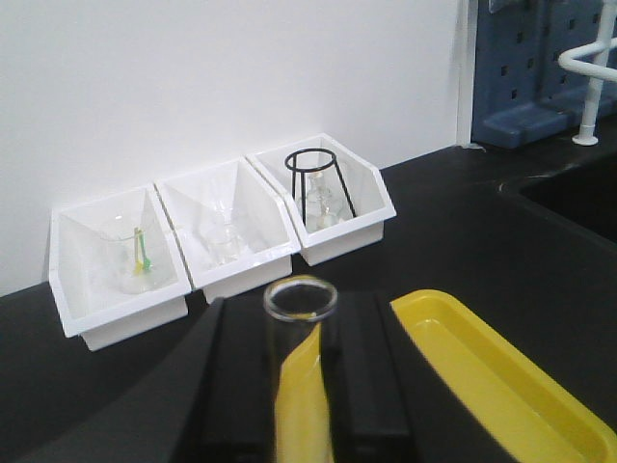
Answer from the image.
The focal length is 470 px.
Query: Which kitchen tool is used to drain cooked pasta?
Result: A colander
Query: Is distance camera to the tray near column 501, row 386 smaller than 1000 millimetres? Yes or no?
Result: yes
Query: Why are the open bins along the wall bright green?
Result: They aren't green; they're white.
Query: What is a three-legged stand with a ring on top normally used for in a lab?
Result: Holding things above a burner
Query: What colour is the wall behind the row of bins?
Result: White
